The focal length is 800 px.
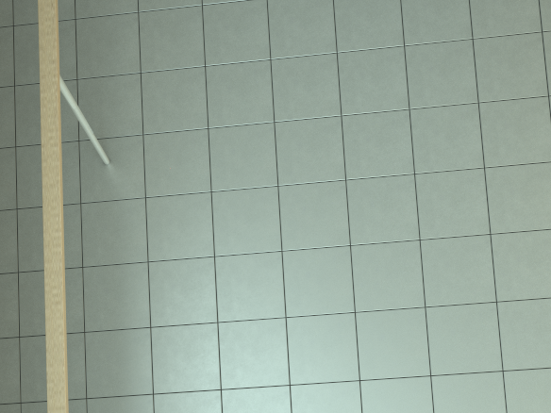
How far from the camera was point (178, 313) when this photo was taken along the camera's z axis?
3806 mm

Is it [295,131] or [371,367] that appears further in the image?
[295,131]

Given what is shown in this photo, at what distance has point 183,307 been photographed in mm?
3815

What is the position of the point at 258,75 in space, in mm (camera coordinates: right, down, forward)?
(-85, -608, 4226)

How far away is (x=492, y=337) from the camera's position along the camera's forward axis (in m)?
3.68

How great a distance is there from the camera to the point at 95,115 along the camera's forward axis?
4.20 m

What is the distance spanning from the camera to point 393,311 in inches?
148

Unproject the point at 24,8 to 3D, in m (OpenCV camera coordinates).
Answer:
(-1.28, -0.97, 4.44)

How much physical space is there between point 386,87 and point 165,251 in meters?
1.32

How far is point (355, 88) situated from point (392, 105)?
0.65 ft

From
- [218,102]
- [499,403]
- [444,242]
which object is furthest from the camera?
[218,102]

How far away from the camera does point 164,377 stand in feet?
12.1

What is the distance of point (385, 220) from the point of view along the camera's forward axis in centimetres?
392

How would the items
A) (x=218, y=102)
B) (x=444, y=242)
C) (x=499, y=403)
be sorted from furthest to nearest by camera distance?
(x=218, y=102) → (x=444, y=242) → (x=499, y=403)

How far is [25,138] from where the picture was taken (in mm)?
4184

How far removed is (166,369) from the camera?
3.71m

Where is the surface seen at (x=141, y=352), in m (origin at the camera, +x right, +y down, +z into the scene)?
(-0.64, 0.67, 3.75)

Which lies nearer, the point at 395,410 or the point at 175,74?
the point at 395,410

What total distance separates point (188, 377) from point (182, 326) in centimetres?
25

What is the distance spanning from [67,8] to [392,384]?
251 cm

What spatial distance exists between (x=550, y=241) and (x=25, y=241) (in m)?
2.50

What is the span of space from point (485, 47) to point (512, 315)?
4.29ft

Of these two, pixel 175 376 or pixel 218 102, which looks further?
pixel 218 102
